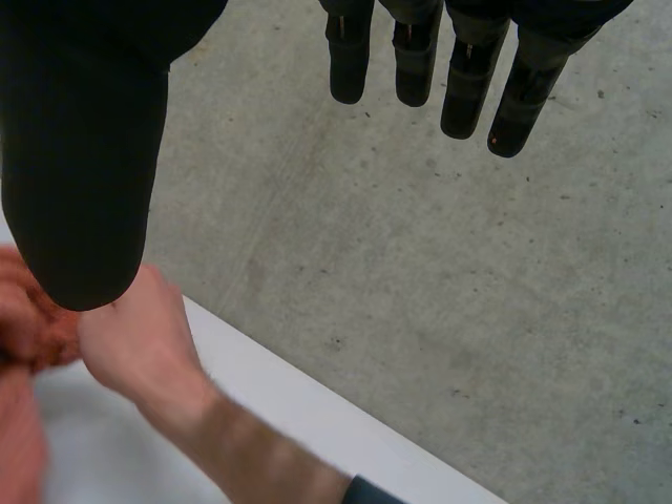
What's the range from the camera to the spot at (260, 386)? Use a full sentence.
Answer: The spot at (260, 386) has a depth from the camera of 0.600 m.
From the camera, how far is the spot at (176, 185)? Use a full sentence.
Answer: In camera coordinates, the spot at (176, 185) has a depth of 0.750 m.
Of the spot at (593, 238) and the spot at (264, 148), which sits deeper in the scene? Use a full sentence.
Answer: In this photo, of the spot at (593, 238) and the spot at (264, 148), the more distant one is the spot at (264, 148).
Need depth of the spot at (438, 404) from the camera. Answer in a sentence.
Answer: The camera's distance to the spot at (438, 404) comes out to 0.655 m.
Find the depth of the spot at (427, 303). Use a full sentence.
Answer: From the viewpoint of this photo, the spot at (427, 303) is 0.653 m away.
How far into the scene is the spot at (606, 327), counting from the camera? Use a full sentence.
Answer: Relative to the camera, the spot at (606, 327) sits at a depth of 0.594 m.
